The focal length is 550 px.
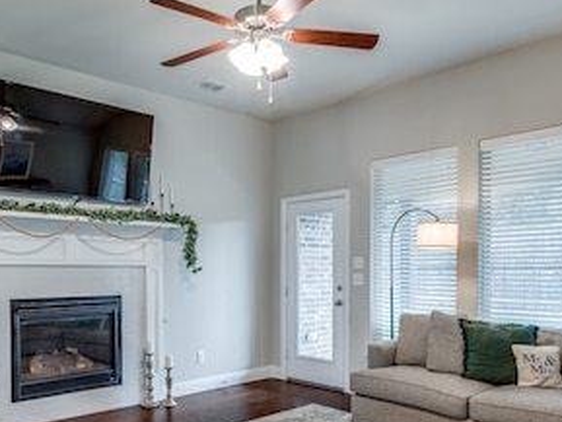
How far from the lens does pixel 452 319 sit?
4.37 metres

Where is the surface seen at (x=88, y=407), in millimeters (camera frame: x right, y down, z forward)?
(-1724, 1754, 4526)

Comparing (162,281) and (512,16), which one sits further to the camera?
(162,281)

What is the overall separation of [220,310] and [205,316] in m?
0.23

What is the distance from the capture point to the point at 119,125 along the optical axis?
16.2 feet

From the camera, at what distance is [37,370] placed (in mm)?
4316

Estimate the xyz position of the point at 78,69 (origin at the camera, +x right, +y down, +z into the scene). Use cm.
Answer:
(-179, -121, 483)

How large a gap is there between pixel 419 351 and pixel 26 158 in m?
3.52

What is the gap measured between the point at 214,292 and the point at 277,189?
148 centimetres

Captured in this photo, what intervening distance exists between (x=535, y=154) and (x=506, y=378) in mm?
1829

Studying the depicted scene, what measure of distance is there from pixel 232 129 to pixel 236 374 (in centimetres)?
273

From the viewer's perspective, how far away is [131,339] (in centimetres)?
495

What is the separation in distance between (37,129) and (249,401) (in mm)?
3076

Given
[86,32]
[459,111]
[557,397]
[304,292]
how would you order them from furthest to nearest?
[304,292]
[459,111]
[86,32]
[557,397]

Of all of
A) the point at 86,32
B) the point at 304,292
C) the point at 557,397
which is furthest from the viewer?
the point at 304,292

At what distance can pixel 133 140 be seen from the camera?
199 inches

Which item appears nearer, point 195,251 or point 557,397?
point 557,397

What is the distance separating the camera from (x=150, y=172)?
5.32 metres

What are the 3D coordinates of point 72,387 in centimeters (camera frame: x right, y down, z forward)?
(-183, 155, 445)

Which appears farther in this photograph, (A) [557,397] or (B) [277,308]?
(B) [277,308]

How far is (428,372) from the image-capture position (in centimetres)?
419

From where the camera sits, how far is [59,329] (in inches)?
178

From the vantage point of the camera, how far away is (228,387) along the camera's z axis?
18.5ft
